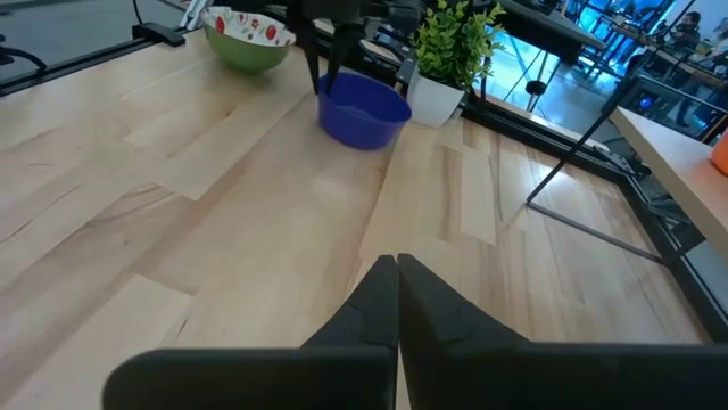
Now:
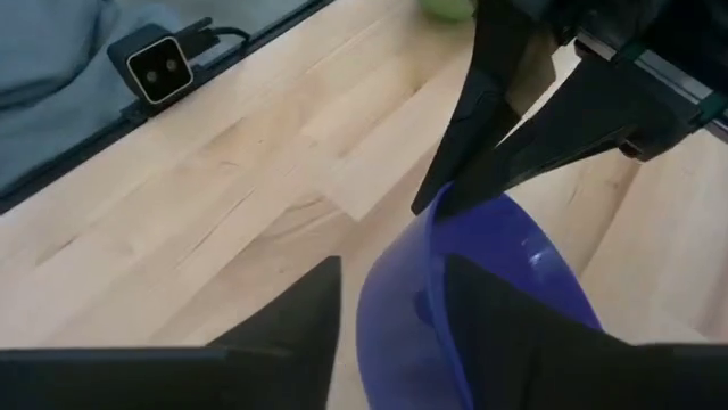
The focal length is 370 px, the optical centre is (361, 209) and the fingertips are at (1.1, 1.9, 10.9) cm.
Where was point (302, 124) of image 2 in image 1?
[122, 136]
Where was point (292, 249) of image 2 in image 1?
[134, 225]
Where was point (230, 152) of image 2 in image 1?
[41, 156]
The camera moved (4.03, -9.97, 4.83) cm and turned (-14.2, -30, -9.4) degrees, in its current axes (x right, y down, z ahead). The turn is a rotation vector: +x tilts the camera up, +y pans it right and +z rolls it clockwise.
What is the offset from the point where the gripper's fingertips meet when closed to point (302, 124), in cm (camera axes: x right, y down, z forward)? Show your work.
Same point in image 1: (122, 136)
Lens distortion: small
Without the rotation = (122, 136) rotated by (14.2, 30, 9.4) degrees = (354, 32)
Parallax in y = 32 - 124 = -92 px
Pixels from centre = 32 - 209 = -177 px
Depth = (focal length · move down - pixels from centre · move ahead) / parallax = (370 · (-9.97) - (-177) · 4.83) / (-92) = (-3688.9 - (-854.91)) / (-92) = -2833.99 / (-92) = 30.8 cm
Right of the camera = (x - centre x) · depth / focal length = (302 - 361) · 30.8 / 370 = -4.9 cm
Down from the camera = (y - centre y) · depth / focal length = (124 - 209) · 30.8 / 370 = -7.1 cm
From the fingertips = (right, down, depth) - fingertips = (-4.9, -7.1, 30.8) - (1.1, 1.9, 10.9) = (-6.0, -9.0, 19.9) cm
If I closed now, would that point be between the fingertips? no
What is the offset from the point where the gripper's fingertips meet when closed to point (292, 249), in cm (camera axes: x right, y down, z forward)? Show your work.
Same point in image 1: (134, 225)
Lens distortion: small
Without the rotation = (134, 225) rotated by (14.2, 30, 9.4) degrees = (356, 117)
Parallax in y = 117 - 249 = -132 px
Pixels from centre = 117 - 209 = -92 px
Depth = (focal length · move down - pixels from centre · move ahead) / parallax = (370 · (-9.97) - (-92) · 4.83) / (-132) = (-3688.9 - (-444.36)) / (-132) = -3244.54 / (-132) = 24.6 cm
Right of the camera = (x - centre x) · depth / focal length = (292 - 361) · 24.6 / 370 = -4.6 cm
Down from the camera = (y - centre y) · depth / focal length = (249 - 209) · 24.6 / 370 = 2.7 cm
From the fingertips = (right, down, depth) - fingertips = (-4.6, 2.7, 24.6) - (1.1, 1.9, 10.9) = (-5.7, 0.8, 13.7) cm
If I closed now, would that point be between the fingertips? no
